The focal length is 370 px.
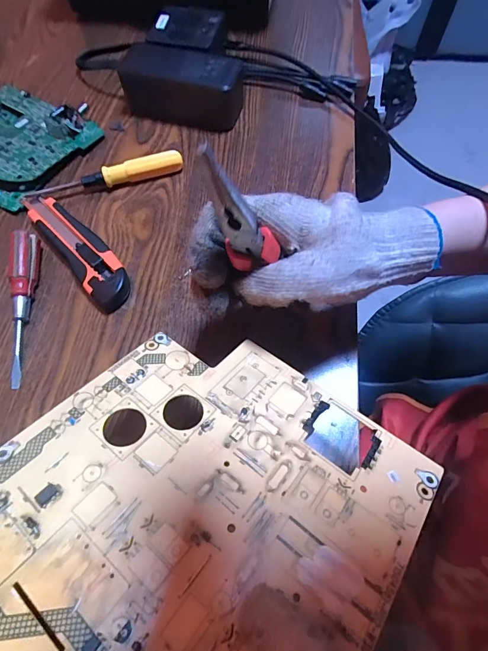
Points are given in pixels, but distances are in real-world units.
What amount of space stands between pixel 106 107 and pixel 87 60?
5.5 cm

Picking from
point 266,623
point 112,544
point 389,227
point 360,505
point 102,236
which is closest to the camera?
point 266,623

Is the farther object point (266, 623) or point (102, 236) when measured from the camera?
point (102, 236)

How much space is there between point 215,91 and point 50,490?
384 millimetres

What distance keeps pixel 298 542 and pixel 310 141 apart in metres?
0.390

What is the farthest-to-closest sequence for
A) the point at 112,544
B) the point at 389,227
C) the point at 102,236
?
the point at 102,236
the point at 389,227
the point at 112,544

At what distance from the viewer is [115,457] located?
7.79 inches

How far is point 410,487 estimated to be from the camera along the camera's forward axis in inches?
8.05

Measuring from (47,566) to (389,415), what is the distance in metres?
0.406

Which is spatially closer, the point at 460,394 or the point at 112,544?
the point at 112,544

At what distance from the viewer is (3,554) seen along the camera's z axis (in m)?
0.163

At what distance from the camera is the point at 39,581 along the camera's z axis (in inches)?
6.23

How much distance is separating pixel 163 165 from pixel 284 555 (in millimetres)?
358

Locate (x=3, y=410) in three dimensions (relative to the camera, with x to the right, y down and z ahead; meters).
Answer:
(-0.192, 0.068, 0.293)

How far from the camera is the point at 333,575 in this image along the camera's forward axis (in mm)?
171

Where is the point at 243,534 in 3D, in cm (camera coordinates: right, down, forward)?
(0.0, 10.2, 17.9)

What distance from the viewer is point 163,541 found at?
6.81 inches

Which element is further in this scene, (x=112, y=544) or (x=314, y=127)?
(x=314, y=127)

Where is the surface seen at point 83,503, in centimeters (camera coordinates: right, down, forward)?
(-7.9, 8.8, 18.1)

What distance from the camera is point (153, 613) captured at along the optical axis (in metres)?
0.155

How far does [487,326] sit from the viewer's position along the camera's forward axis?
0.526 meters

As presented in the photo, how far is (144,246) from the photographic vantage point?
354 mm

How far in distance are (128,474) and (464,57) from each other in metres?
1.829
